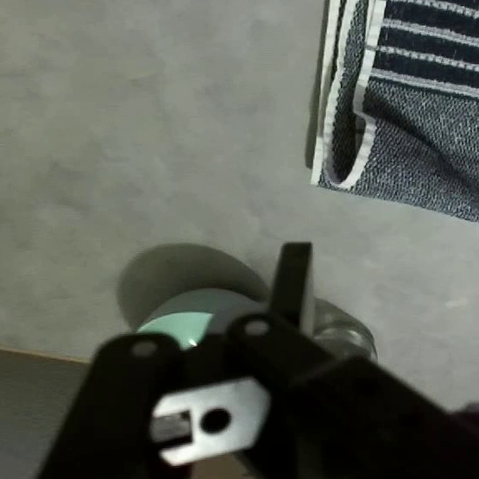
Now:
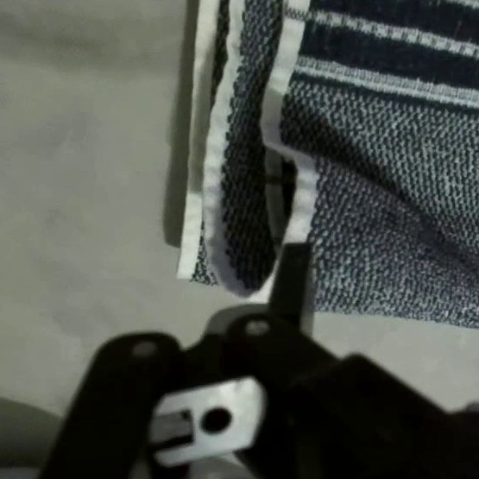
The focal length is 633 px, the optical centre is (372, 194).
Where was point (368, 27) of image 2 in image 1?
[408, 53]
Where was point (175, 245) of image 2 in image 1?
[310, 166]
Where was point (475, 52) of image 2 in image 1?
[465, 66]
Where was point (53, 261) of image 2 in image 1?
[249, 173]
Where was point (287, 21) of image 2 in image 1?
[366, 50]
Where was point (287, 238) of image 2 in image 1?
[358, 156]
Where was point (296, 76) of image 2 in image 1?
[371, 78]
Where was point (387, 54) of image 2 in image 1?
[418, 67]
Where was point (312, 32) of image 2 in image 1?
[379, 56]
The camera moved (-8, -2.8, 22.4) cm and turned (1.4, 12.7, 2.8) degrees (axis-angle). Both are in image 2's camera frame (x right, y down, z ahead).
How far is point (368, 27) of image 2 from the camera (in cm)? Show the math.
In image 1: (408, 53)
Lens distortion: small
Without the rotation = (408, 53) rotated by (-1.4, -12.7, -2.8) degrees = (260, 69)
Disparity in x = 260 - 368 = -108 px
Pixels from centre = 260 - 372 = -112 px
Depth = (focal length × move right - pixels from centre × move ahead) / disparity = (633 × (-8) - (-112) × 22.4) / (-108) = (-5064 - (-2508.8)) / (-108) = -2555.2 / (-108) = 23.7 cm
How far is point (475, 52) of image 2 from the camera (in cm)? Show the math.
In image 1: (465, 66)
Lens distortion: small
Without the rotation = (465, 66) rotated by (-1.4, -12.7, -2.8) degrees = (318, 82)
Disparity in x = 318 - 475 = -157 px
Pixels from centre = 318 - 372 = -54 px
Depth = (focal length × move right - pixels from centre × move ahead) / disparity = (633 × (-8) - (-54) × 22.4) / (-157) = (-5064 - (-1209.6)) / (-157) = -3854.4 / (-157) = 24.6 cm
